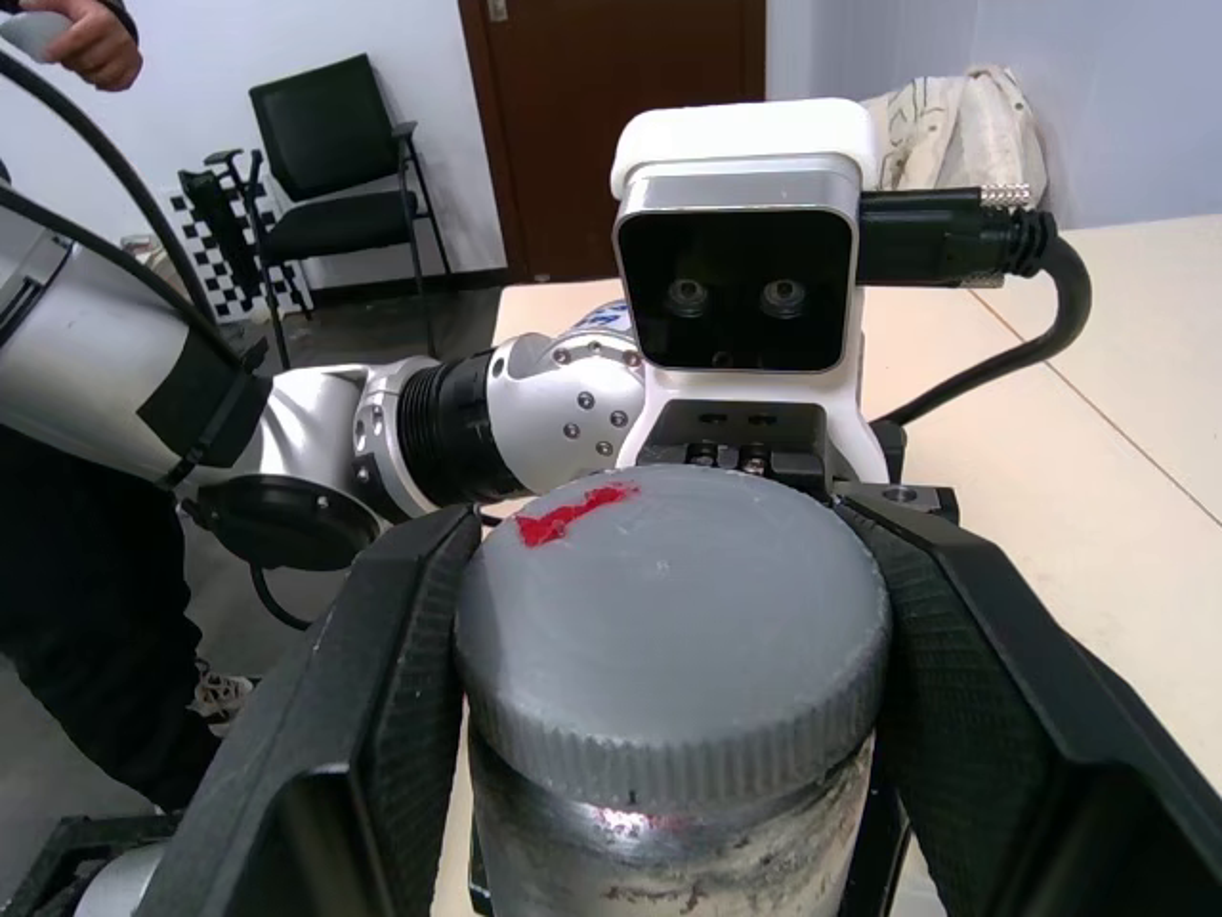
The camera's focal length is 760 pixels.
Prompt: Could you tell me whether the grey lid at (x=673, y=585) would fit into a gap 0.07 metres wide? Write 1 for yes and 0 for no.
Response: 1

